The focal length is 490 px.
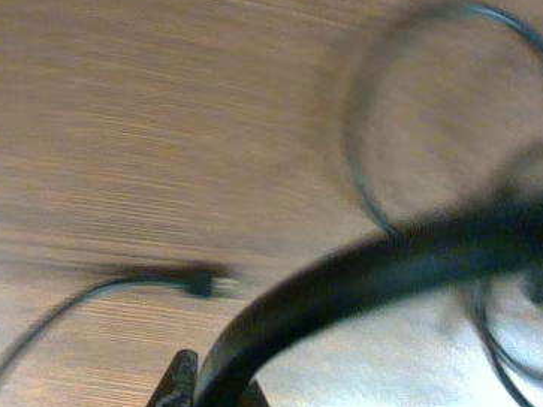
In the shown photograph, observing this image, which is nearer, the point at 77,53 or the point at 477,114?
the point at 77,53

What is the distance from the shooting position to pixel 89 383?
0.918 feet

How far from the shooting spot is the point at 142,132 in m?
0.265

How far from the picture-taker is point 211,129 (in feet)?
0.893

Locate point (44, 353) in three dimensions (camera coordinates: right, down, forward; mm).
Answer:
(-134, 89, 272)

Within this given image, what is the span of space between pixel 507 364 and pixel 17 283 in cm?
31.1

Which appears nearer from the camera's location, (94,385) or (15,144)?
(15,144)

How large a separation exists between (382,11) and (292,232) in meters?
0.135

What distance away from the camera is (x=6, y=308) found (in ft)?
0.866

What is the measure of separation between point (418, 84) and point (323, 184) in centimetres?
7.9

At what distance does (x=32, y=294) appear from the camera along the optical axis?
0.872 ft

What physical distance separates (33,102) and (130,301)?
12.4cm

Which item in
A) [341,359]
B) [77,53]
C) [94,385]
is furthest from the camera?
[341,359]

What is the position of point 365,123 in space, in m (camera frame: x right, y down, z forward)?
(0.054, -0.046, 0.289)

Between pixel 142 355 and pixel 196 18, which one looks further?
pixel 142 355

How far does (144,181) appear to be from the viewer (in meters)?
0.269

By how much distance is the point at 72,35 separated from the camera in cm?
25.1

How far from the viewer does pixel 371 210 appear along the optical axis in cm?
29.7

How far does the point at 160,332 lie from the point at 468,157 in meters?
0.212

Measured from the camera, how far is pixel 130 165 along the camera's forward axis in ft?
0.874

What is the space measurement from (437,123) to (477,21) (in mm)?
62

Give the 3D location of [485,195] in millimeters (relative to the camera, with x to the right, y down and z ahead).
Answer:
(129, -5, 310)

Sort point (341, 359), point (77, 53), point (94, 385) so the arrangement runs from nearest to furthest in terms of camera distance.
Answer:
1. point (77, 53)
2. point (94, 385)
3. point (341, 359)
